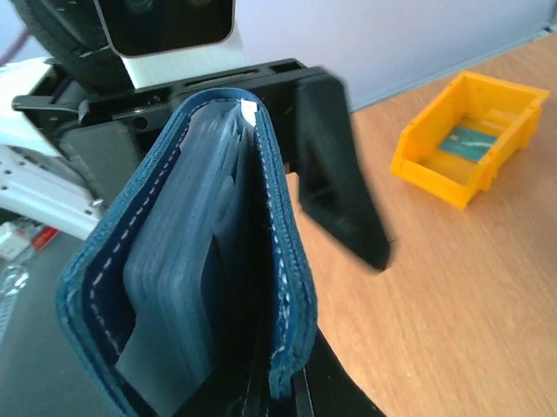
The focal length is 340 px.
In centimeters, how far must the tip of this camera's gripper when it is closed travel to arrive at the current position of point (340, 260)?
41.3

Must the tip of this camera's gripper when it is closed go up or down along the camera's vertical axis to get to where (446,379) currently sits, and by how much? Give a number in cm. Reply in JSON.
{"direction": "down", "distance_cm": 15.5}

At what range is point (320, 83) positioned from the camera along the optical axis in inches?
5.41

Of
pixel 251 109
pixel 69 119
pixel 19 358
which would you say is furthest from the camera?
pixel 19 358

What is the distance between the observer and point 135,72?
145mm

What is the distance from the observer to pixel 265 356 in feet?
0.231

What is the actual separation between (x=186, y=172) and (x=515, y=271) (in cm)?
45.0

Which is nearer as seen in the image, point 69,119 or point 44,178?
point 69,119

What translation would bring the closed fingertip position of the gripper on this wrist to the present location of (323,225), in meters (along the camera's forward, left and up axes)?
(0.054, -0.020, 0.025)

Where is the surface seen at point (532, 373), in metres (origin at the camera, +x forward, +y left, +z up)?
(0.346, -0.261, -0.172)

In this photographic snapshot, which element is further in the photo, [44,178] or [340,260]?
[340,260]

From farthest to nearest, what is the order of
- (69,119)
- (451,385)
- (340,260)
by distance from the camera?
(340,260) > (451,385) > (69,119)

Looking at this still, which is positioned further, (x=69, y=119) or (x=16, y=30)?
(x=16, y=30)

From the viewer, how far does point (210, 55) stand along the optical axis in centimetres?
14.7

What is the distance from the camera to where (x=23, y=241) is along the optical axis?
2.572 feet

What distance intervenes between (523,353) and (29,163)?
580mm

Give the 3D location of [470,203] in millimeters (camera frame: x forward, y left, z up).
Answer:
(470, -268, 3)

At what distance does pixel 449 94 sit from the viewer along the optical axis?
1.630ft

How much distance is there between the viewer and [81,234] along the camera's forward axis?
1.377 ft

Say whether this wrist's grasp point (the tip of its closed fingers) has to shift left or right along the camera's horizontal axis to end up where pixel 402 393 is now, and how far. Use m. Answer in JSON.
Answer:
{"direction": "right", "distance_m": 0.140}

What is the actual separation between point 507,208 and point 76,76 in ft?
1.632

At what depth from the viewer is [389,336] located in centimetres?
41.4

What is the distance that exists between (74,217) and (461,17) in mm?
707

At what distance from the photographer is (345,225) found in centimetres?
13.0

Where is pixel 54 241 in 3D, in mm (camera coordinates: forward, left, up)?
(775, 507, -80)

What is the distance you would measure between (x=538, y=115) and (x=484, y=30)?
0.296 meters

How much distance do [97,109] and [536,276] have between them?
468 millimetres
